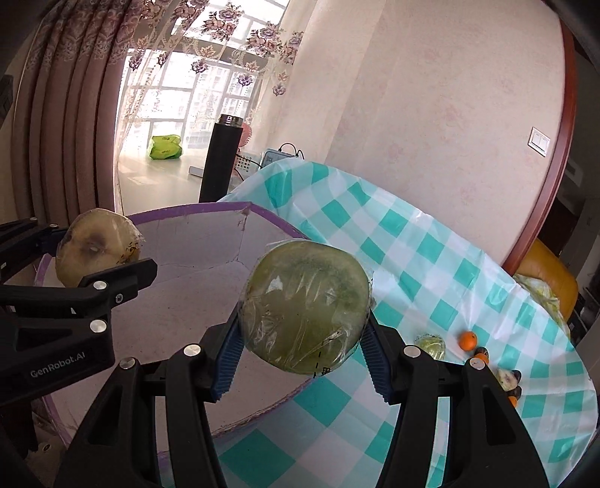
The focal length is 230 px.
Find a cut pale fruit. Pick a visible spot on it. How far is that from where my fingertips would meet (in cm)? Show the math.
Where the fingertips would meet: at (303, 313), depth ≈ 12.9 cm
Cut pale fruit: at (307, 295), depth ≈ 9.8 cm
Forward = object depth - fingertip depth = 9.8 - 12.9 = -3.1 cm
Right of the fingertips ≈ 0.1 cm
Down from the fingertips ≈ -1.7 cm
Distance = √(forward² + right² + down²) = √((-3.1)² + 0.1² + (-1.7)²) = 3.5 cm
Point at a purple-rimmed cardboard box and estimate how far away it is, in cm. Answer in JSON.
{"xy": [205, 248], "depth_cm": 34.2}
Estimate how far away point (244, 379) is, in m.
0.235
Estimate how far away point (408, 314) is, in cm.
43.4
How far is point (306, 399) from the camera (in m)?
0.235
